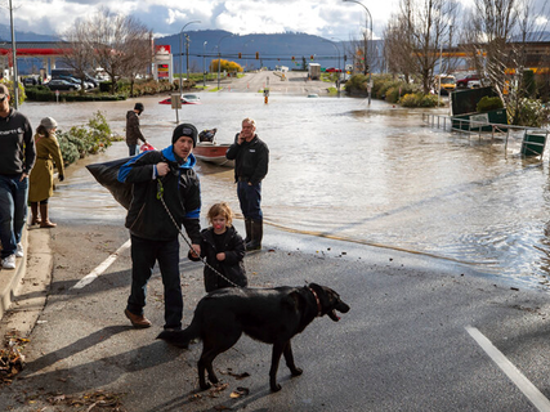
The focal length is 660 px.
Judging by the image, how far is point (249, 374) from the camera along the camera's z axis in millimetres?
4965

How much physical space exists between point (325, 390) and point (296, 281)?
2889mm

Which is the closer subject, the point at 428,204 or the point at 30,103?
the point at 428,204

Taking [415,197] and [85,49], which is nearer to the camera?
[415,197]

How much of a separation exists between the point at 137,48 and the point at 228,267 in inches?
2766

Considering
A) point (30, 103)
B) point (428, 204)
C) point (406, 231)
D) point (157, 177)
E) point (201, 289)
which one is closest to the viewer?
point (157, 177)

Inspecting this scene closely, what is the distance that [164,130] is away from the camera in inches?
1224

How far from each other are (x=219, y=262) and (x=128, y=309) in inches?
36.5

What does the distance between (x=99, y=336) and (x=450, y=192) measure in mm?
10941

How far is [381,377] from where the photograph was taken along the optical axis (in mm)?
4957

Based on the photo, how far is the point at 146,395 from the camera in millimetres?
4502

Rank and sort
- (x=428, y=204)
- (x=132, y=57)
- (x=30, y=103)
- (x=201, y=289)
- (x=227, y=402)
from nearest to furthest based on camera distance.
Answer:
(x=227, y=402) < (x=201, y=289) < (x=428, y=204) < (x=30, y=103) < (x=132, y=57)

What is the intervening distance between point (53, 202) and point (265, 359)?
27.6 feet

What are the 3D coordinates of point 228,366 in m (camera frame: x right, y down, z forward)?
(-0.36, 1.24, 5.10)

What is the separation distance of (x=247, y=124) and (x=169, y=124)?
2672 centimetres

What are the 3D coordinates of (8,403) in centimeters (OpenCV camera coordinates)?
(-177, 132, 427)

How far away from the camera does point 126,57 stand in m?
69.0

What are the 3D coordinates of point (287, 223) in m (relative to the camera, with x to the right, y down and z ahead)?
(0.22, 0.30, 11.54)

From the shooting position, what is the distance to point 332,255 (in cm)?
898

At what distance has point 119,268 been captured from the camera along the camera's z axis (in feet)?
25.6

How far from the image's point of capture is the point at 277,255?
8.83 meters

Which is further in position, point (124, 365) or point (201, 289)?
point (201, 289)

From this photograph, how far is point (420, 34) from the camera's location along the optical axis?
2162 inches
